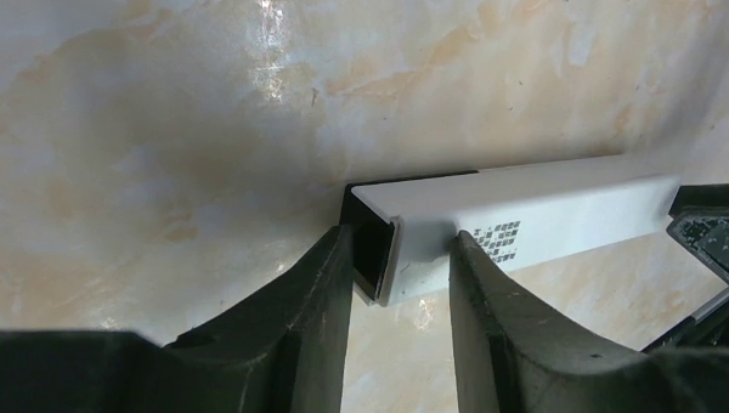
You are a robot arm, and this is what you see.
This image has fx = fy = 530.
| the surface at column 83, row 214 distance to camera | 4.5 inches |
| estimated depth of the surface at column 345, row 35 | 5.0 inches |
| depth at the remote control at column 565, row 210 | 6.9 inches |
